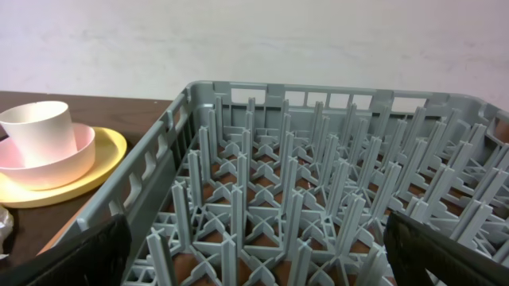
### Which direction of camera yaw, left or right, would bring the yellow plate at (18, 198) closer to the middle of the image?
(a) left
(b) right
a

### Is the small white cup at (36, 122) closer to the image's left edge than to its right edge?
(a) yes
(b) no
a

